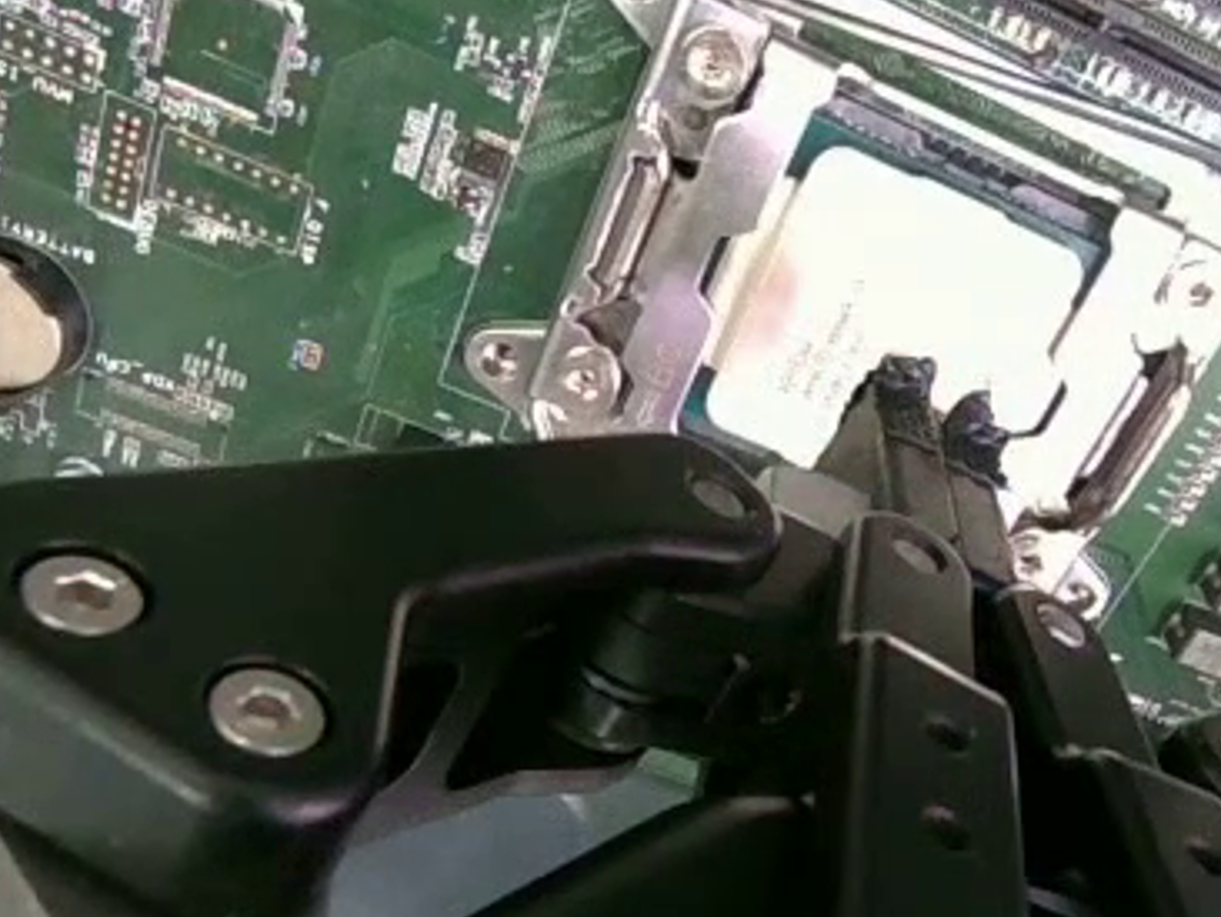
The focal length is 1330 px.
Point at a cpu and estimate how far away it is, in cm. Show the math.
Location: (879, 258)
Edge pixels: (746, 270), (1046, 398)
Size in pixels = √((1046 - 746)² + (398 - 270)²) = 326 px
Physical size ≈ 4.4 cm
Distance = focal length × physical size / size in pixels = 1330 × 4.4 / 326 = 18.0 cm
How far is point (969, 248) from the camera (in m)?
0.170
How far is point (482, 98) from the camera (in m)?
0.170
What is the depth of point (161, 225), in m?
0.180
